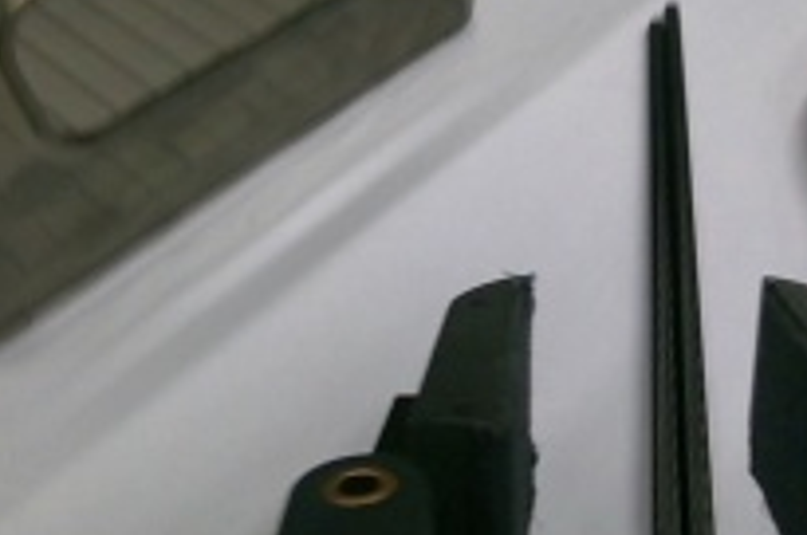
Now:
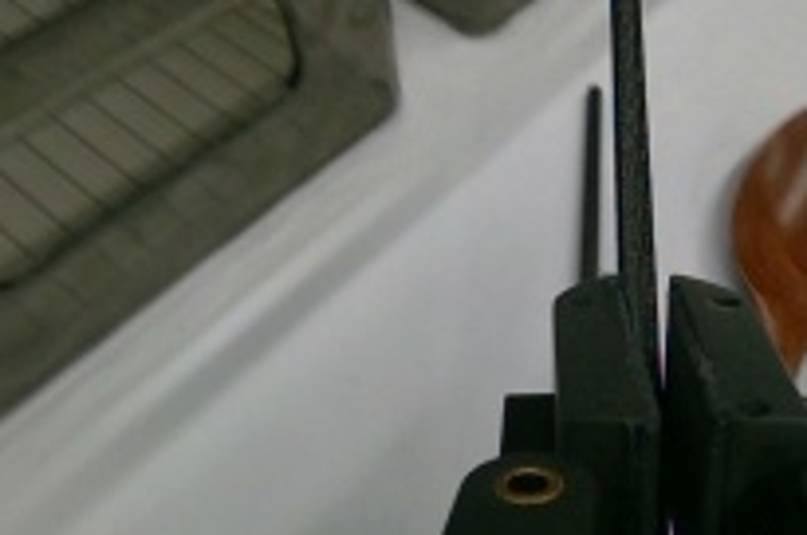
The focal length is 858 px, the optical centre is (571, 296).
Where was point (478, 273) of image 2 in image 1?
[560, 177]
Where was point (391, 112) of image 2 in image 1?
[464, 24]
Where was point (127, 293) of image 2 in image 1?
[197, 179]
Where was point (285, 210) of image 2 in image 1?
[356, 113]
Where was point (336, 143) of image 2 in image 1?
[410, 48]
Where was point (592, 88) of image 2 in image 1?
[668, 8]
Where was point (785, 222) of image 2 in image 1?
out of view
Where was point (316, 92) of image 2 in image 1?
out of view
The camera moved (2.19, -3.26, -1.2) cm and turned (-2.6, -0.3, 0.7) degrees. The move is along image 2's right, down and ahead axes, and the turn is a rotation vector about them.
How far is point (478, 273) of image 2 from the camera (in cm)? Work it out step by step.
Same point in image 1: (560, 177)
Lens distortion: small
With the camera's turn undone = (560, 177) rotated by (2.6, 0.3, -0.7) degrees = (563, 137)
Disparity in y = 137 - 273 = -136 px
Pixels from centre = 137 - 296 = -159 px
Depth = (focal length * move down - pixels from centre * move ahead) / disparity = (858 * (-3.26) - (-159) * (-1.2)) / (-136) = (-2797.08 - 190.8) / (-136) = -2987.88 / (-136) = 22.0 cm
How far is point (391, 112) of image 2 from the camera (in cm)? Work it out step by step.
Same point in image 1: (464, 24)
Lens distortion: small
With the camera's turn undone = (464, 24) rotated by (2.6, 0.3, -0.7) degrees = (463, -18)
Disparity in y = -18 - 112 = -130 px
Pixels from centre = -18 - 296 = -314 px
Depth = (focal length * move down - pixels from centre * move ahead) / disparity = (858 * (-3.26) - (-314) * (-1.2)) / (-130) = (-2797.08 - 376.8) / (-130) = -3173.88 / (-130) = 24.4 cm
